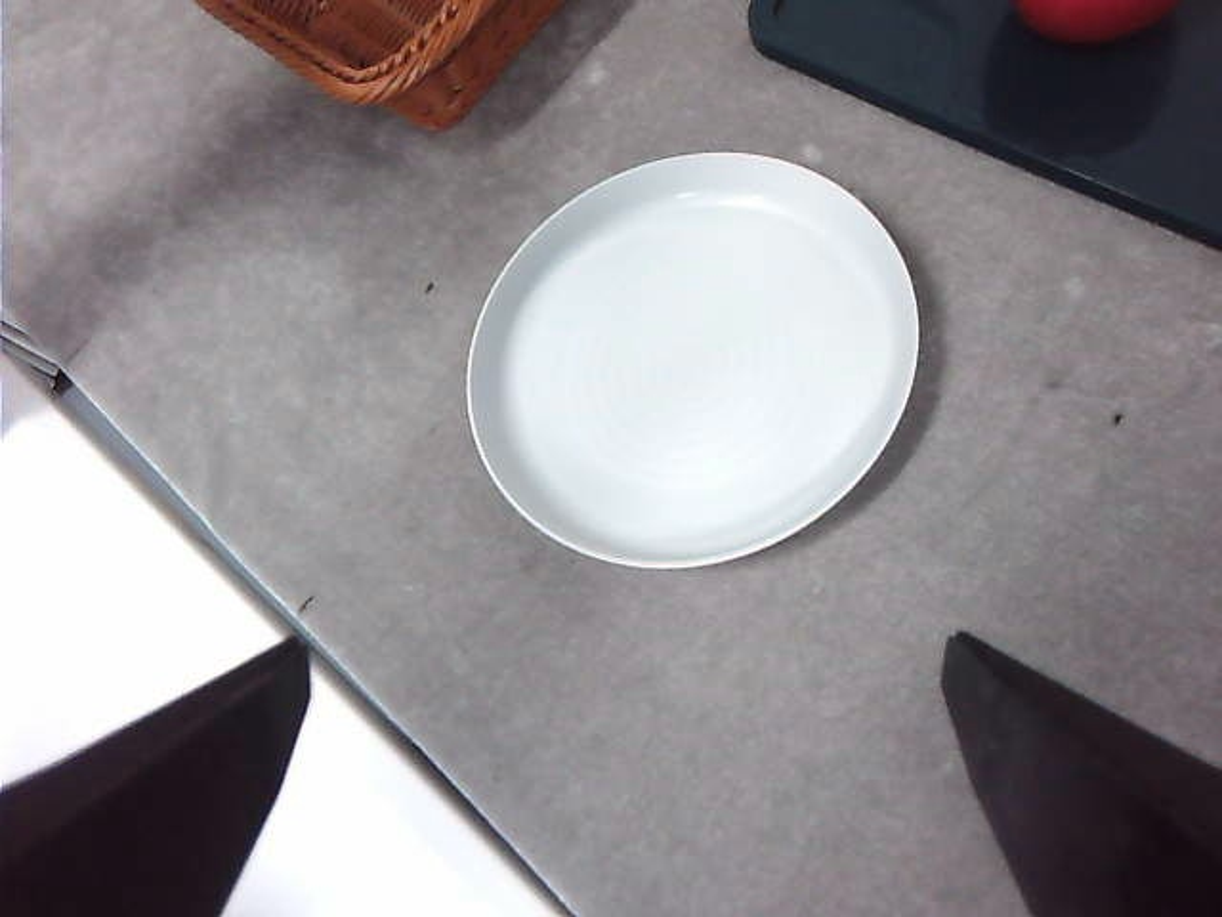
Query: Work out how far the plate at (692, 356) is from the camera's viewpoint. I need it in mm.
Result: 363
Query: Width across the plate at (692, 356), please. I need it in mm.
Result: 186
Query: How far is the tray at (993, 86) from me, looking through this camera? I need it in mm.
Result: 367
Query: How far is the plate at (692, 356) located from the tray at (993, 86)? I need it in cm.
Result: 17.2
